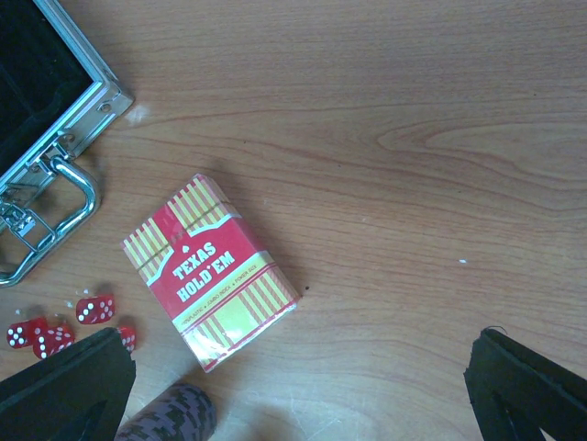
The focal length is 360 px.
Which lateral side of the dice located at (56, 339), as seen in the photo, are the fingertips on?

right

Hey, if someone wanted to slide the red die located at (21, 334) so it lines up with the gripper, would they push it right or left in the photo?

right

